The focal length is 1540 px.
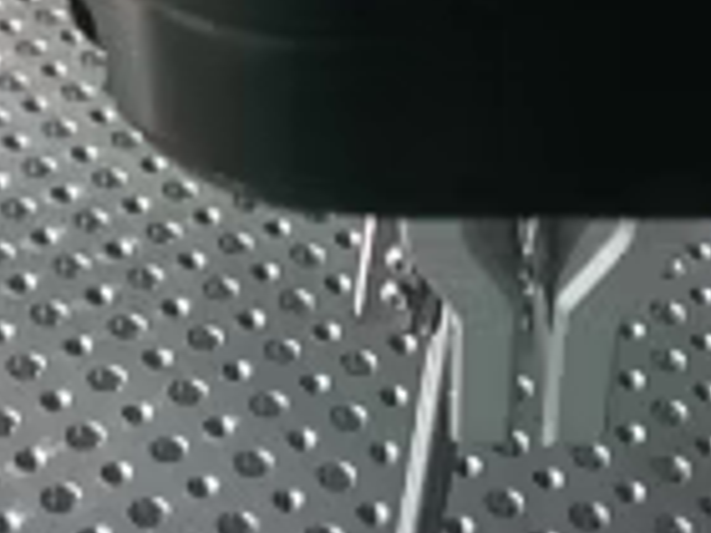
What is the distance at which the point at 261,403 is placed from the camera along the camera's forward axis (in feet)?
1.243

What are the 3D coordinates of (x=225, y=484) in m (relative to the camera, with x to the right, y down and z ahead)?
(-0.030, 0.050, 0.355)

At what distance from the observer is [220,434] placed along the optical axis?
372 millimetres

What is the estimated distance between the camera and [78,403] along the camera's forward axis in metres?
0.371

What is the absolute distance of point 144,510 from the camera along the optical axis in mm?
350

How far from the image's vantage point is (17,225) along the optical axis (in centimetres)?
42.1

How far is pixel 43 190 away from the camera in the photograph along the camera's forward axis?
1.429 feet

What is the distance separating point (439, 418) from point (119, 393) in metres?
0.137

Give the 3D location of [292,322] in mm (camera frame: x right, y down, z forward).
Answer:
(-16, 15, 401)

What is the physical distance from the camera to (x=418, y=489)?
269 millimetres

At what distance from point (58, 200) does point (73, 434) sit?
90 millimetres

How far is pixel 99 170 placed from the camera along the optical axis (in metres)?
0.445

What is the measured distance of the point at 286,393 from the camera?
37.9cm

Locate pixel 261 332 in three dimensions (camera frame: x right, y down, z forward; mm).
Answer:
(-24, 17, 396)

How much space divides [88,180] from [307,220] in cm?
6.3
